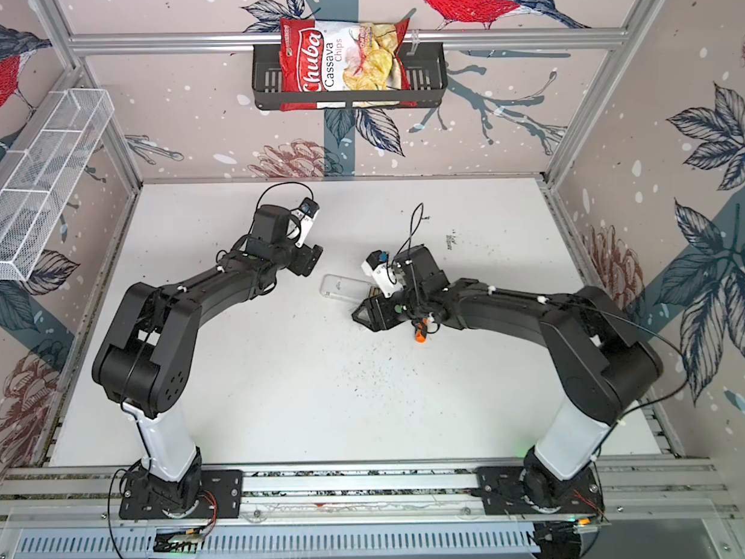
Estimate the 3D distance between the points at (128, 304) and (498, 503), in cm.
67.7
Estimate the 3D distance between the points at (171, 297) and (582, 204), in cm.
106.7
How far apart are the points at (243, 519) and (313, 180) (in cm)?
83.0
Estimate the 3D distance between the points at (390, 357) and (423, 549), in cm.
31.7
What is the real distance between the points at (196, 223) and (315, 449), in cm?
62.6
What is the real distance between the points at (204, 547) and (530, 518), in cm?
53.6
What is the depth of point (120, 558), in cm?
68.9
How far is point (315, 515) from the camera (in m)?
0.73
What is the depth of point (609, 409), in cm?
46.7
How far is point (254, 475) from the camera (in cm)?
77.9
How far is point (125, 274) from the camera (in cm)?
104.5
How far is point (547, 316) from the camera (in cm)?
51.2
